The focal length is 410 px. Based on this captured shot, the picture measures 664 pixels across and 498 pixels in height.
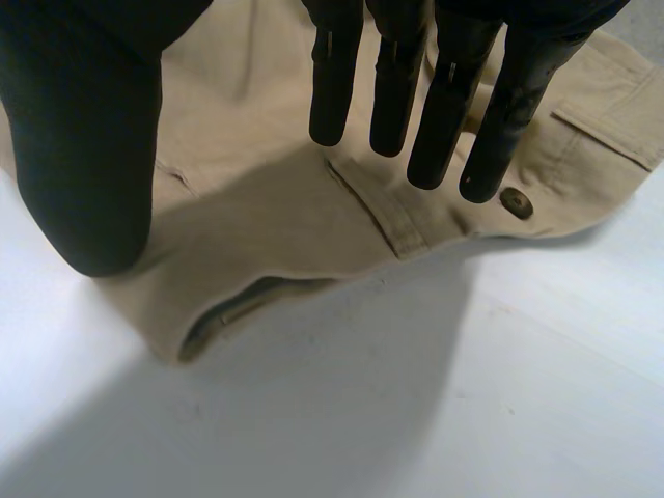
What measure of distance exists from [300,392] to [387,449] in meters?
0.058

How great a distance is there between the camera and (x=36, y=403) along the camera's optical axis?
0.724 ft

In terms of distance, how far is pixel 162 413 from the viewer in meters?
0.223

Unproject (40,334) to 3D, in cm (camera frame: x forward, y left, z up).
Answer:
(23.8, 16.9, -5.2)

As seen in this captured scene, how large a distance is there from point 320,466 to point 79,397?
13.7 cm

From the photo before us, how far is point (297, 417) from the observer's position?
232 millimetres

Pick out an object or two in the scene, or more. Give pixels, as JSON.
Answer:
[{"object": "brown button", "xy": [516, 202]}, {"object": "shorts", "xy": [271, 208]}]

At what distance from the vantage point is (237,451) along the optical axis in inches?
8.54

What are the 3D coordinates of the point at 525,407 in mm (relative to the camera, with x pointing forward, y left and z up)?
(242, -117, -96)

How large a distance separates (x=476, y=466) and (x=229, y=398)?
14.2cm

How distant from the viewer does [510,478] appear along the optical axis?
22.2 centimetres

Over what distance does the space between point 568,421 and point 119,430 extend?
0.835 ft

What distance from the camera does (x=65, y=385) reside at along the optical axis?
0.742 feet

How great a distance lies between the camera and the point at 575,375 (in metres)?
0.253

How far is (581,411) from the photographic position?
24.3cm
